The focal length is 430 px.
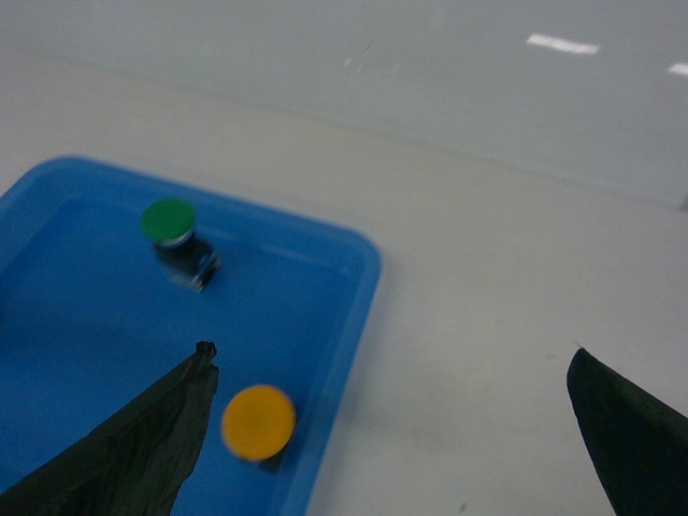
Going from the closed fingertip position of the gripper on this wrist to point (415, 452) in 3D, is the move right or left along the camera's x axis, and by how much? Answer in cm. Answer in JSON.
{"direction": "right", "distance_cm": 3.5}

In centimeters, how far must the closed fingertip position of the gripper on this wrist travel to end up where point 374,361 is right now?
23.1

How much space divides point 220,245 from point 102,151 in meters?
0.181

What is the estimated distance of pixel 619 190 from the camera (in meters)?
0.436

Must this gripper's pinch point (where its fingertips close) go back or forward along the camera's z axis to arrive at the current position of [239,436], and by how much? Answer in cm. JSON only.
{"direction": "forward", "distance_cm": 12.2}

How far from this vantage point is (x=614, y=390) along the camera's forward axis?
85 millimetres

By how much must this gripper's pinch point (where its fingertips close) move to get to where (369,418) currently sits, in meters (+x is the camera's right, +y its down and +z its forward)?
(0.004, 0.080, 0.206)

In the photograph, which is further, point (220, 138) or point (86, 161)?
point (220, 138)

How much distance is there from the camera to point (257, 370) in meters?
0.319

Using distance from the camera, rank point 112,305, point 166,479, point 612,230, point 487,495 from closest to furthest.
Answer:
point 166,479
point 487,495
point 112,305
point 612,230

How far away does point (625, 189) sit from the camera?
0.439 metres

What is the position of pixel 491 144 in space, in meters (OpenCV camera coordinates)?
(0.148, -0.136, 0.457)

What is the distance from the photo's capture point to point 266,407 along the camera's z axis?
9.10 inches

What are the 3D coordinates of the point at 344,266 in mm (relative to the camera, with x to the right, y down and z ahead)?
(-6, -6, 366)

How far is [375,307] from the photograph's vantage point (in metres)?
0.351

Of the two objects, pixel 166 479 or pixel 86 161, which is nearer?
pixel 166 479

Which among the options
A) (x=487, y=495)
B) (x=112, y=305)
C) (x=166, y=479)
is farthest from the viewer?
(x=112, y=305)

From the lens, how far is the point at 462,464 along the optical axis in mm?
296

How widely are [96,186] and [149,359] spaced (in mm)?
185

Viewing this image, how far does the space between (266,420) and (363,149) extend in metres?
0.308

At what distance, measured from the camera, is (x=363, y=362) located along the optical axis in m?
0.327

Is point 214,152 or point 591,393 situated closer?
point 591,393

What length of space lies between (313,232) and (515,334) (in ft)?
0.594

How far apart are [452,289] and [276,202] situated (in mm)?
177

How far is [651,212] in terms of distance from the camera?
42.2 cm

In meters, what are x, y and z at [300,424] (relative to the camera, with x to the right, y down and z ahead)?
(-0.034, 0.102, 0.296)

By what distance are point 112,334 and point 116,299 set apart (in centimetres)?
3.1
